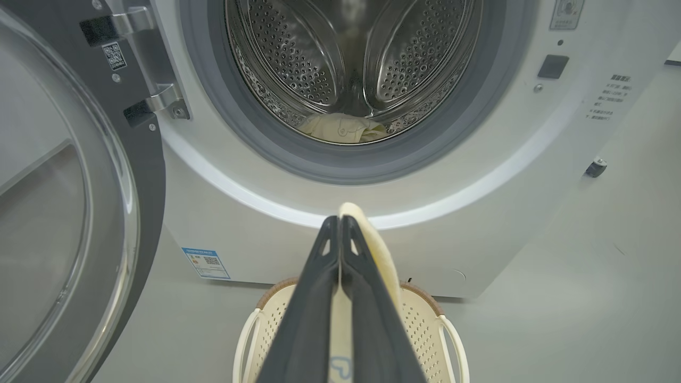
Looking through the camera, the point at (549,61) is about 24 cm away.
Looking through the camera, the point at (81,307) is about 18 cm away.
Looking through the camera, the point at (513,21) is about 22 cm away.
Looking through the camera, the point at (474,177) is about 33 cm away.
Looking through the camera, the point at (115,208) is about 18 cm away.
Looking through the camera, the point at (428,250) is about 41 cm away.
